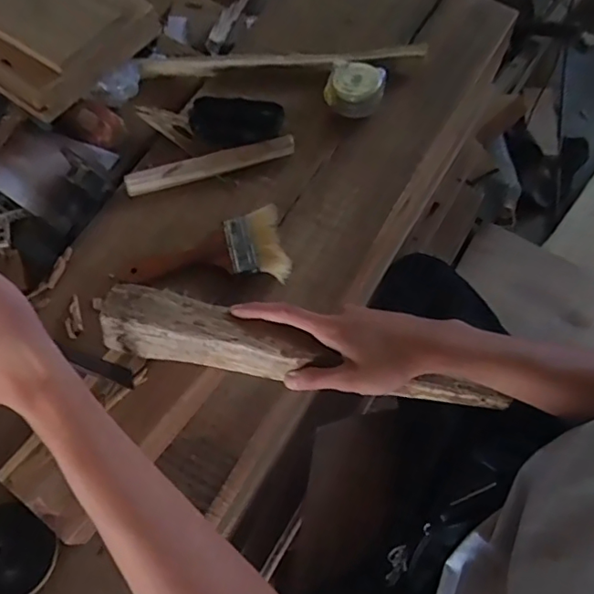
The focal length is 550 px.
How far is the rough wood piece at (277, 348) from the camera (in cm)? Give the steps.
Edge pixels: (102, 332), (508, 398)
Real size across the view ≈ 38.0 cm
Size in the image = √((508 − 102)² + (398 − 332)²) = 411 px
Depth = focal length × real size / size in the image = 550 × 38.0 / 411 = 50.9 cm
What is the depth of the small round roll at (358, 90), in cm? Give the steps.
Edge pixels: (323, 89), (384, 89)
Real size across the view ≈ 7.3 cm
Size in the image = 384 − 323 = 61 px
Depth = focal length × real size / size in the image = 550 × 7.3 / 61 = 65.8 cm
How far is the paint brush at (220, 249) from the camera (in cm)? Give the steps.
Edge pixels: (125, 274), (291, 272)
Real size across the view ≈ 18.2 cm
Size in the image = √((291 − 125)² + (274 − 272)²) = 166 px
Depth = focal length × real size / size in the image = 550 × 18.2 / 166 = 60.3 cm
